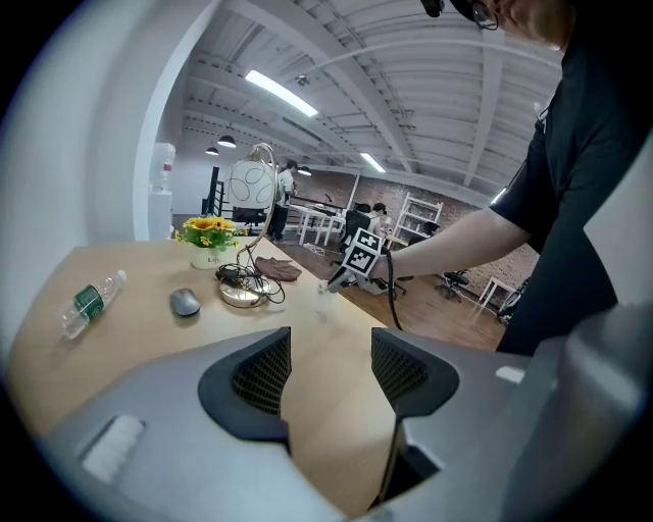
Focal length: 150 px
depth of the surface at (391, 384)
0.067 metres
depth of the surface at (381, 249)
0.341 metres
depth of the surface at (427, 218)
3.877 metres
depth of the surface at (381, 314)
1.820 metres
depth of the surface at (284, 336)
0.081 metres
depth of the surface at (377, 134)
2.902 metres
